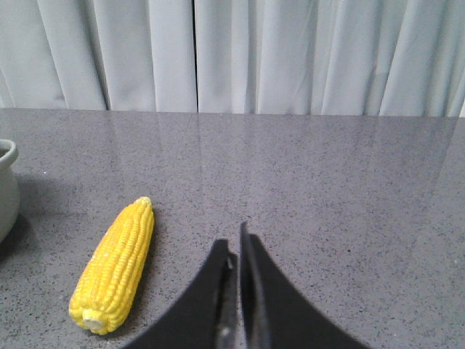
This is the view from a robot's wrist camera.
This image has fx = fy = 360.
Getting the TCP in line with the corn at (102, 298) takes 11.1 cm to the left and 13.8 cm down.
Along the gripper's pointing direction, the corn lies ahead of the fingertips by 14.4 cm.
